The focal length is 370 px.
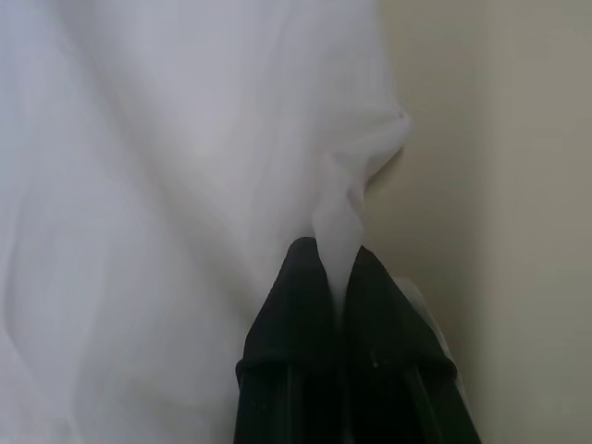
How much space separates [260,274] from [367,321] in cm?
3.5

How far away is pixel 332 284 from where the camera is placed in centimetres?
6.8

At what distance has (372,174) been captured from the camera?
0.088 meters

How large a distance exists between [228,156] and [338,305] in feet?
0.174

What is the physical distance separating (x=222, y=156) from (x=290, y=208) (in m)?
0.025

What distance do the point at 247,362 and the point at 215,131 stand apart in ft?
0.212

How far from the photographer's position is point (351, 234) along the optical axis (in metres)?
0.078

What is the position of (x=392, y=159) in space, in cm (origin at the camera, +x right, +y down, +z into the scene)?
(2.3, -1.6, 8.9)

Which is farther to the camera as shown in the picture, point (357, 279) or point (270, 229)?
point (270, 229)

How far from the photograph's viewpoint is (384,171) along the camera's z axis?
89 mm

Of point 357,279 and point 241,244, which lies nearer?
point 357,279

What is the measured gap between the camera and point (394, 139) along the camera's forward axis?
8.9cm

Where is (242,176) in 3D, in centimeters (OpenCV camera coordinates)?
(-1.4, -1.3, 9.6)

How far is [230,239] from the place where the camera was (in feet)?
0.305

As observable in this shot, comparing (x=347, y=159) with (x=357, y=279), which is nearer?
(x=357, y=279)

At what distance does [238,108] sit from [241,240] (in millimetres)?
37

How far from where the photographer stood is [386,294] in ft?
0.207

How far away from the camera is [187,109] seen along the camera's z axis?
0.336 ft

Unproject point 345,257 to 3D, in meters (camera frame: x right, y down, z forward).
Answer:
(0.010, 0.007, 0.073)

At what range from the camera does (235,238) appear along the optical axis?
9.3 centimetres
